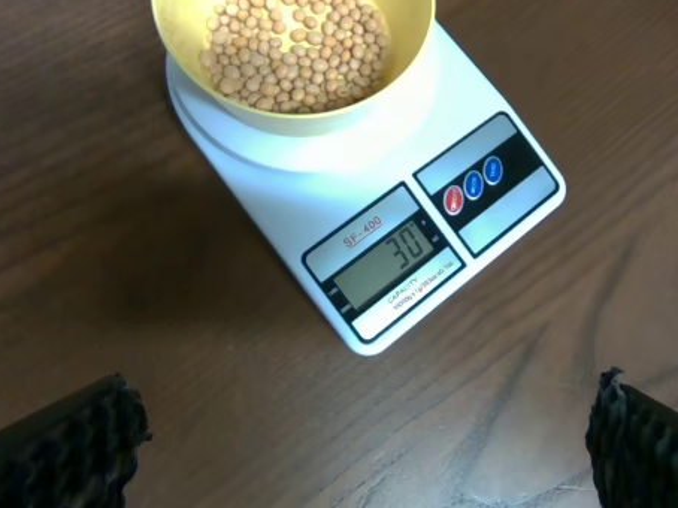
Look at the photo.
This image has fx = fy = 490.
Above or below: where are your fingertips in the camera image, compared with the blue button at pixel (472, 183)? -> Below
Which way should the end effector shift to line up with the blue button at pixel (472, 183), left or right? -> Right
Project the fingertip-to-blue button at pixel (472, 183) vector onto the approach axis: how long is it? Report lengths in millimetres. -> 177 millimetres
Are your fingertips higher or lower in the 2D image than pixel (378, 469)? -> Higher
